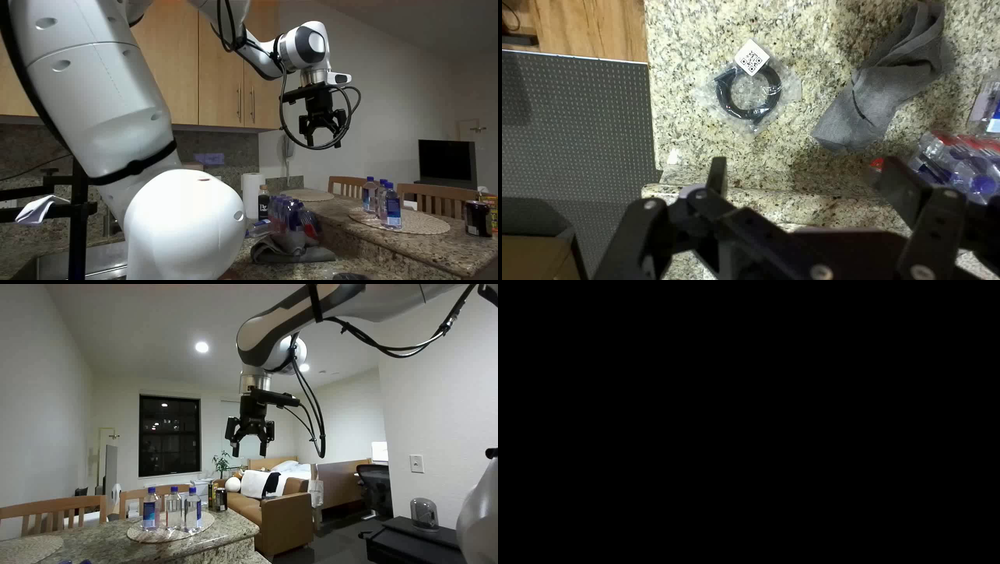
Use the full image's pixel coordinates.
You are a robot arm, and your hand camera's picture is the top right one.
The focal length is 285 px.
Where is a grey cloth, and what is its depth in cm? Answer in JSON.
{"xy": [875, 93], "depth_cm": 53.3}
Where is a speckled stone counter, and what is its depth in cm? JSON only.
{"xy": [685, 34], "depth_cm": 54.2}
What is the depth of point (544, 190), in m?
1.762
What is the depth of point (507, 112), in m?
1.508
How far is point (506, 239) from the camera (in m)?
1.802
